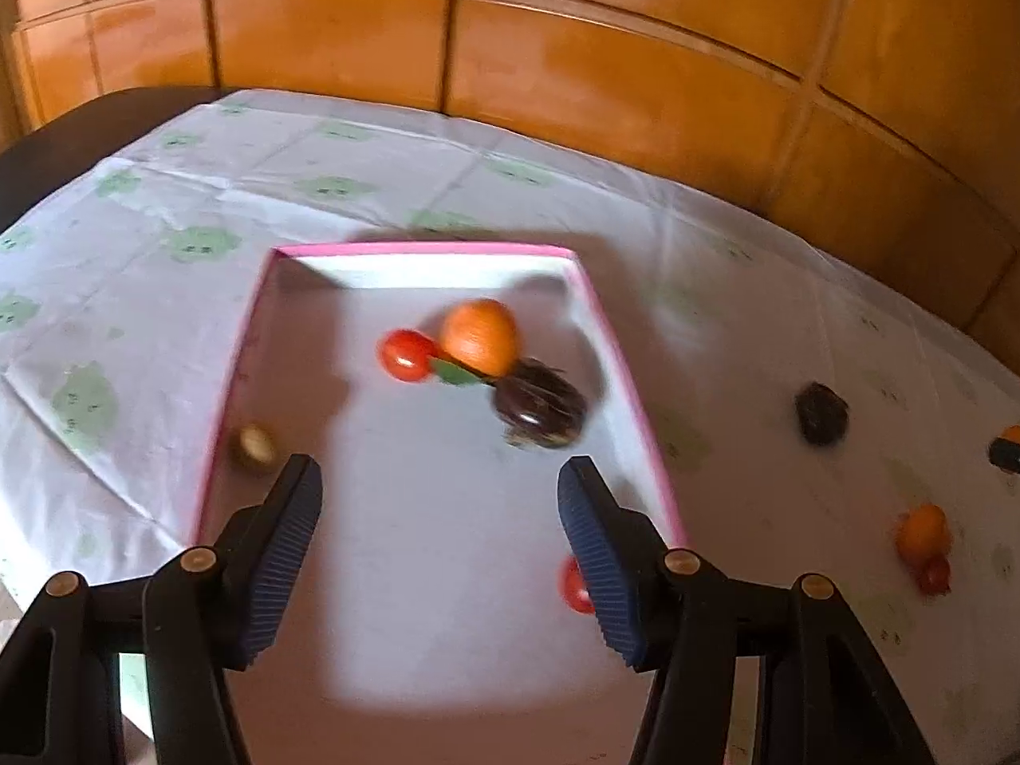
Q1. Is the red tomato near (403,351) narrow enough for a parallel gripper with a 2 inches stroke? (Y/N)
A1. Y.

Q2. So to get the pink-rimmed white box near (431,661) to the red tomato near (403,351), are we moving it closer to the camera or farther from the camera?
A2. Farther.

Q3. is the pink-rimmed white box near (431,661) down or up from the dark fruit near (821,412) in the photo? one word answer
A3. Down.

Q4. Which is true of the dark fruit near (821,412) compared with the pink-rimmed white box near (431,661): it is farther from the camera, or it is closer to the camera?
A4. Farther.

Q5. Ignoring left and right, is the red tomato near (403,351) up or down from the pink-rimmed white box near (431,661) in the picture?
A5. Up.

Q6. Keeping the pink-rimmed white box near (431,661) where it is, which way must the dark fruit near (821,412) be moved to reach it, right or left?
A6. Left.

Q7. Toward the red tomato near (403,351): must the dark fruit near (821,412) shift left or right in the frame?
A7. Left.

